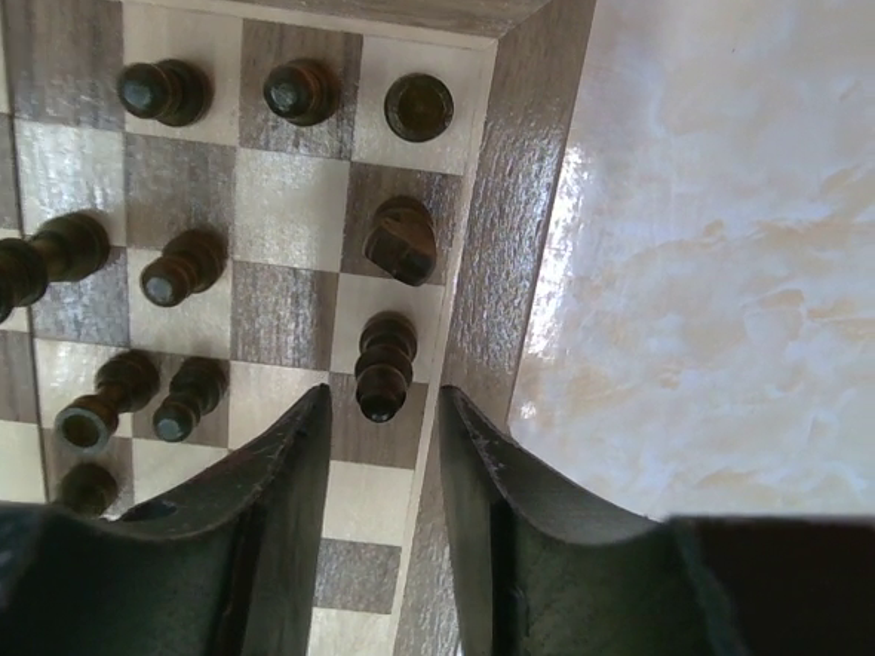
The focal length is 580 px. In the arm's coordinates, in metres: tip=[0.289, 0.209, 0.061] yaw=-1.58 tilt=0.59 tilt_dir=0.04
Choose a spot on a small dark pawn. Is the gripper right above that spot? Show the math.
Small dark pawn: at (389, 339)
Going straight down, the gripper lands at: (385, 401)
Offset right in the image ≈ 0.000 m
Offset up in the image ≈ 0.012 m
Image right, in the arm's axes = (cos(yaw), sin(yaw)) = (cos(-1.58), sin(-1.58)) = (-0.009, -1.000)
Image up, in the arm's axes = (-sin(yaw), cos(yaw)) = (1.000, -0.009)
Move = offset right × image right + offset up × image up = 0.000 × (-0.009, -1.000) + 0.012 × (1.000, -0.009) = (0.012, 0.000) m
New position = tip + move = (0.289, 0.209) + (0.012, 0.000) = (0.301, 0.209) m
Distance to move = √(0.012² + 0.000²) = 0.012 m
Lined up (within 0.02 m)? 0.012 < 0.02, so yes
